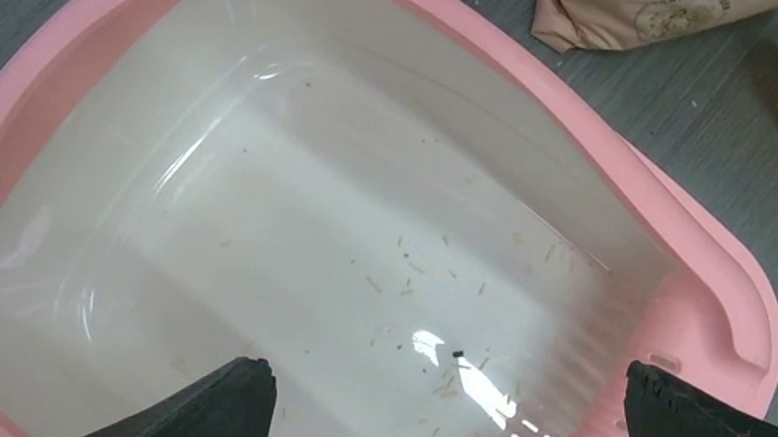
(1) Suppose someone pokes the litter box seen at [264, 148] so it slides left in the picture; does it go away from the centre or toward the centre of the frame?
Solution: Away from the centre
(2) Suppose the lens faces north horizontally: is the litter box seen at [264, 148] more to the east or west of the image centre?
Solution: West
